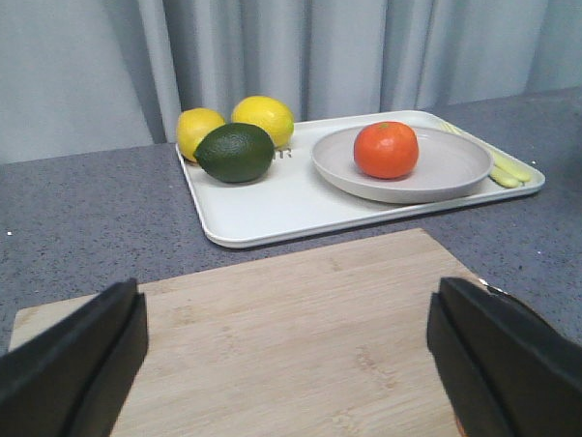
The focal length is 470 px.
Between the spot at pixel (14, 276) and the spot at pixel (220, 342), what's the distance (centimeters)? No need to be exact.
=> 20 centimeters
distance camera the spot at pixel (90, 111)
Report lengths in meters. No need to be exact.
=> 0.59 meters
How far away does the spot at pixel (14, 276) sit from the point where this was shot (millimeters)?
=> 396 millimeters
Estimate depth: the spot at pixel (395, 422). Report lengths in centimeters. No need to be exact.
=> 26 centimeters
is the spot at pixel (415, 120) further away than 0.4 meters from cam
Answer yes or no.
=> Yes
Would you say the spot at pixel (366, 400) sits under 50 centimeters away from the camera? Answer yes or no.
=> Yes
